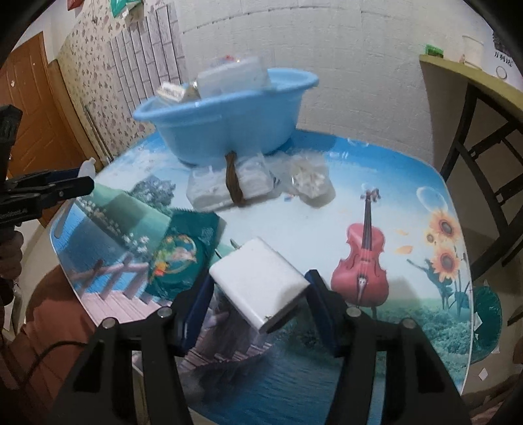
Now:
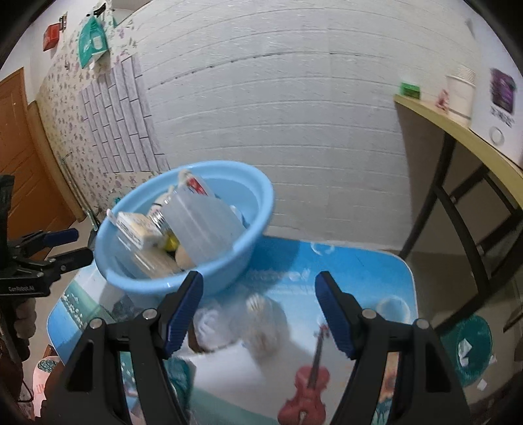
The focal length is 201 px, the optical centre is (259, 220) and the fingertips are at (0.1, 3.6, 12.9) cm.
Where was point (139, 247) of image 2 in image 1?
[178, 100]
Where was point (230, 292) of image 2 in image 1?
[271, 155]
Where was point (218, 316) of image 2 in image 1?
[261, 161]
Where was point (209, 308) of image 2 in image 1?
[251, 156]
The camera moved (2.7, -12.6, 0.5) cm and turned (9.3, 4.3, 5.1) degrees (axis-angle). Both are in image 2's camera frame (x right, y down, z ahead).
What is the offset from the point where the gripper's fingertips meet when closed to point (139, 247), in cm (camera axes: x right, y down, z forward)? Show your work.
Match in image 1: (178, 100)
Lens distortion: too large to triangulate
Depth by eye ≈ 20.5 cm
Right of the camera ≈ -14.1 cm
Down from the camera ≈ 3.2 cm
From the fingertips = (right, down, depth) - fingertips = (-14.1, 3.2, 20.5) - (0.1, 3.6, 12.9) = (-14.2, -0.4, 7.6) cm
If I closed now, would that point be between the fingertips? no
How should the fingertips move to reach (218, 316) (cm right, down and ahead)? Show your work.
Match in image 1: (261, 161)
Lens distortion: too large to triangulate
Depth by eye ≈ 18.9 cm
Right of the camera ≈ -4.3 cm
Down from the camera ≈ 10.1 cm
From the fingertips = (right, down, depth) - fingertips = (-4.3, 10.1, 18.9) - (0.1, 3.6, 12.9) = (-4.4, 6.5, 6.0) cm
If I closed now, would that point be between the fingertips? no
